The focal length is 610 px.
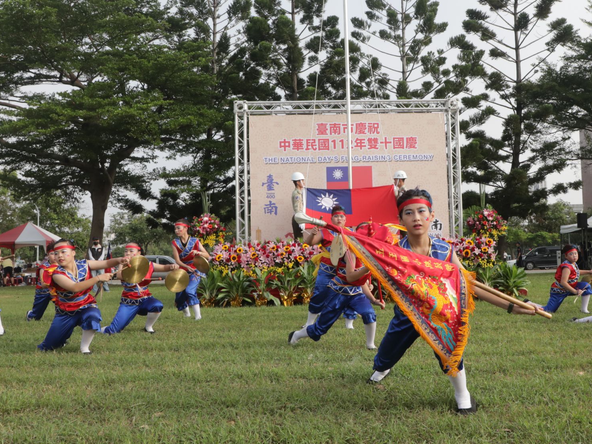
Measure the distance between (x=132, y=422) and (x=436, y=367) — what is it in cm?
251

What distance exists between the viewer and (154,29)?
25.3 metres

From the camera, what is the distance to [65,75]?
81.2 feet

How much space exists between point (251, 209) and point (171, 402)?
11.6 meters

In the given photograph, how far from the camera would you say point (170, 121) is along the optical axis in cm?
2314

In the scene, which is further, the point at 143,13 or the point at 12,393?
the point at 143,13

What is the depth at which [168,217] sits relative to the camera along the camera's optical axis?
2759 cm

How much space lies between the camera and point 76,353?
6534 mm

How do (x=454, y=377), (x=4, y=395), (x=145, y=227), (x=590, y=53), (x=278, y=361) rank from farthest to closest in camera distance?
(x=145, y=227) > (x=590, y=53) > (x=278, y=361) > (x=4, y=395) > (x=454, y=377)

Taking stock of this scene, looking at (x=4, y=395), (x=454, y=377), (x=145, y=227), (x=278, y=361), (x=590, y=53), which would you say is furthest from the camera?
(x=145, y=227)

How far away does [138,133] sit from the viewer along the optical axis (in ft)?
76.4

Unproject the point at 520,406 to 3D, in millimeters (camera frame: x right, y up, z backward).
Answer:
(1388, -1145, -3682)

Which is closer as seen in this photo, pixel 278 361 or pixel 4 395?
pixel 4 395

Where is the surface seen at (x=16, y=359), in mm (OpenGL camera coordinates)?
(-2675, -1328, -6177)

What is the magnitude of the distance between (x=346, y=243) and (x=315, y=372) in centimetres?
143

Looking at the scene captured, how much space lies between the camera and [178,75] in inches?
962

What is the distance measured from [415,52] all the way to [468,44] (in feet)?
7.82

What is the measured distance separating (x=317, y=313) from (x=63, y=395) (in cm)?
339

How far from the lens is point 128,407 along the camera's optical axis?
13.5ft

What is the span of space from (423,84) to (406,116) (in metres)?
11.8

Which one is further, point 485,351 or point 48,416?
point 485,351

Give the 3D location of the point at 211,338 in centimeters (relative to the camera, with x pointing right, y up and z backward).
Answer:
(-100, -138, -740)

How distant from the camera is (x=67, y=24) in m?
24.0
